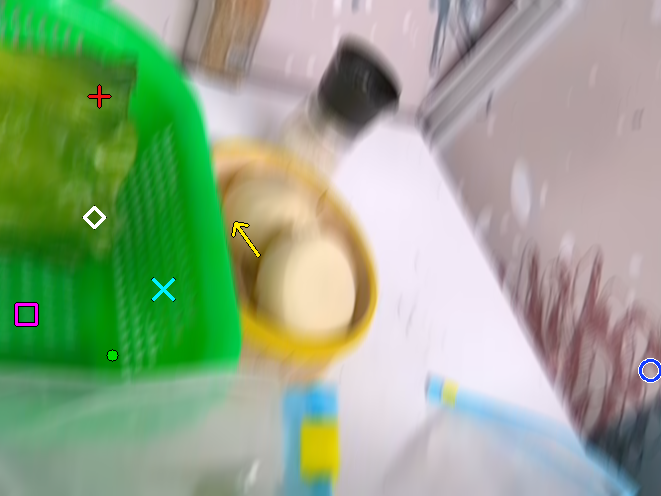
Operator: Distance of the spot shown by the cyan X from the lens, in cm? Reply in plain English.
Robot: Looking through the camera, the spot shown by the cyan X is about 39.3 cm away.
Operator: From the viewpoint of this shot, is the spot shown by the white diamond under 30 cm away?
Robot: No
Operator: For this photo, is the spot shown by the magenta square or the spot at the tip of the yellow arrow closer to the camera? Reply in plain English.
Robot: Looking at the spot shown by the magenta square and the spot at the tip of the yellow arrow, what sits nearer the lens is the spot shown by the magenta square.
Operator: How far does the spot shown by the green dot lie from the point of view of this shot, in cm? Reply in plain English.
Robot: From where the picture was taken, the spot shown by the green dot is about 40.5 cm away.
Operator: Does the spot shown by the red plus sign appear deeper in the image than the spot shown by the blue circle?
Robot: No
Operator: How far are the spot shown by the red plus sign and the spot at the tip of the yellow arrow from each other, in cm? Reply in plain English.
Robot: The straight-line distance between the spot shown by the red plus sign and the spot at the tip of the yellow arrow is 13.6 cm.
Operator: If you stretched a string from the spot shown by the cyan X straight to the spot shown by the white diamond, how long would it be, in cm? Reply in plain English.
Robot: The actual distance between the spot shown by the cyan X and the spot shown by the white diamond is close to 5.7 cm.
